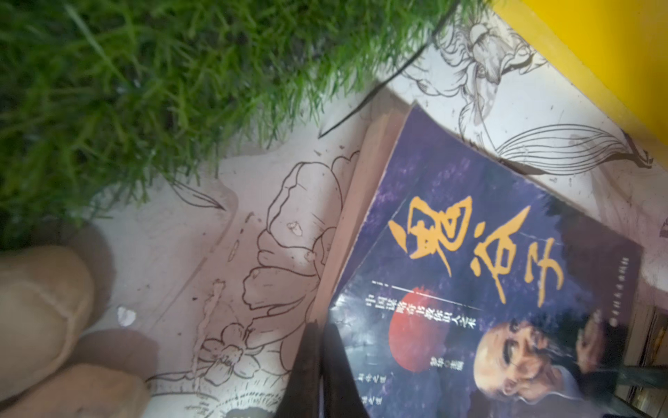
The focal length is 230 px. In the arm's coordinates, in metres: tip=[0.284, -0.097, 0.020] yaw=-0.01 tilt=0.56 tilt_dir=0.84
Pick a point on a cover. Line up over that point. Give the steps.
Cover: at (481, 308)
Spot straight below the gripper: (306, 320)
Offset right in the picture ≈ 0.091 m
Offset up in the picture ≈ -0.003 m
Picture right, in the arm's axes = (cos(yaw), sin(yaw)) = (cos(-0.01), sin(-0.01)) = (1.000, -0.010)
Picture up, in the arm's axes = (-sin(yaw), cos(yaw)) = (0.010, 1.000)
Move = offset right × picture right + offset up × picture up = 0.091 × (1.000, -0.010) + (-0.003) × (0.010, 1.000) = (0.091, -0.004) m
Target = tip + move = (0.284, -0.097) + (0.091, -0.004) = (0.375, -0.101) m
Distance to move = √(0.091² + (-0.004)²) = 0.091 m
Already lined up (within 0.02 m)? 0.091 ≥ 0.02, so no
